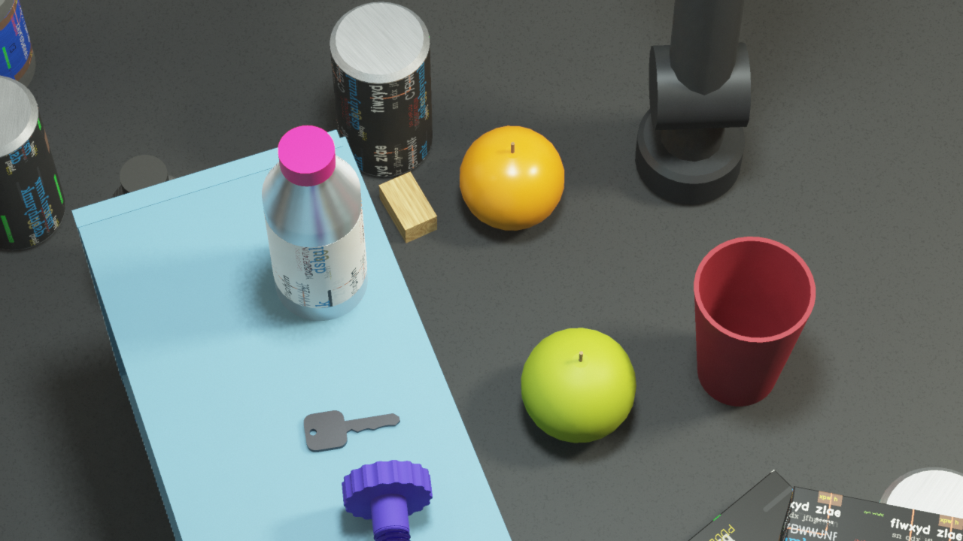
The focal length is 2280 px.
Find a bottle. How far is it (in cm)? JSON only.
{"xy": [314, 227], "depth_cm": 122.1}
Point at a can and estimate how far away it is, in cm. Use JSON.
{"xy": [383, 87], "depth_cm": 149.5}
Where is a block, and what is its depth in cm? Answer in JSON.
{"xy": [408, 207], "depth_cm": 156.0}
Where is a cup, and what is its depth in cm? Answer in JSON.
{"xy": [749, 306], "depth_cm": 149.7}
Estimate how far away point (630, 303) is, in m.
1.54
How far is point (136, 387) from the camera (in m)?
1.28
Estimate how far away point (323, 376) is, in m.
1.29
